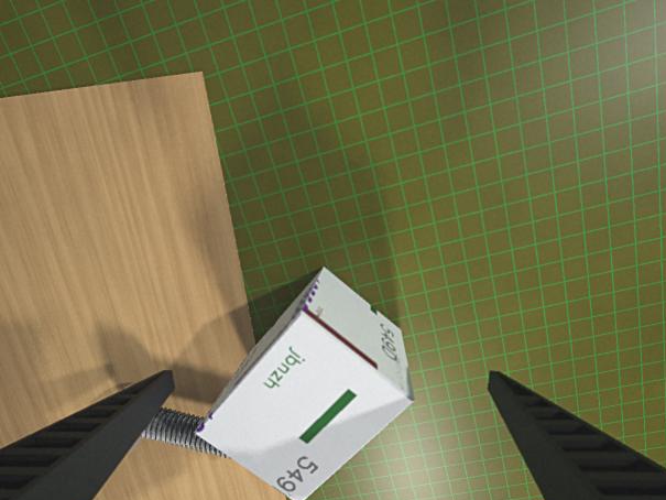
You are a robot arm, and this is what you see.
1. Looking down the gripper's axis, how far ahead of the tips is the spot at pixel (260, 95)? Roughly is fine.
Around 60 mm
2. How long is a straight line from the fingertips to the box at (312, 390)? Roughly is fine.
Around 11 mm
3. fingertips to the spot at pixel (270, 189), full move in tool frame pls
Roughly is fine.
Left 32 mm, up 59 mm and forward 60 mm
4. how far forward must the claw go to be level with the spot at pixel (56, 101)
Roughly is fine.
Around 63 mm
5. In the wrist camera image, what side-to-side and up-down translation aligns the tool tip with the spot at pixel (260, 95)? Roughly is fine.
Left 33 mm and up 99 mm
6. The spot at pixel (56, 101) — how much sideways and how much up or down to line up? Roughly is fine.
Left 126 mm and up 97 mm
